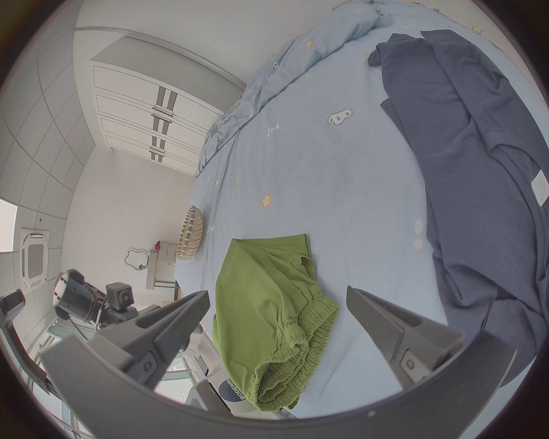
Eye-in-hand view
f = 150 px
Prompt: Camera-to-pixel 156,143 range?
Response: 1501 mm

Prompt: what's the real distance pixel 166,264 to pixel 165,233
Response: 751 mm

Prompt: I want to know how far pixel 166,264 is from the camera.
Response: 2849 mm

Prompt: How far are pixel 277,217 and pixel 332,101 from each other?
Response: 284 mm

